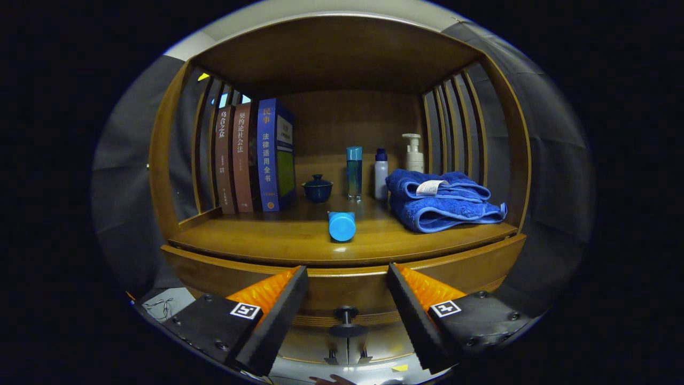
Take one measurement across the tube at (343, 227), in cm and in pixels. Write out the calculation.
Real span ≈ 3.2 cm
Opposite edges: (328, 227), (355, 227)
Span in pixels = 355 - 328 = 27 px
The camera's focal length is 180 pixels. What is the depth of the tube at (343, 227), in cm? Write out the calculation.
Distance = focal length × real span / span in pixels = 180 × 3.2 / 27 = 21.3 cm
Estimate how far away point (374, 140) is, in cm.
47.9
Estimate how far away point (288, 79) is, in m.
0.358
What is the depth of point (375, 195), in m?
0.415
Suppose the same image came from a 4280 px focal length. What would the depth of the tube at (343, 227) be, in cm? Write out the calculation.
Distance = focal length × real span / span in pixels = 4280 × 3.2 / 27 = 507.3 cm
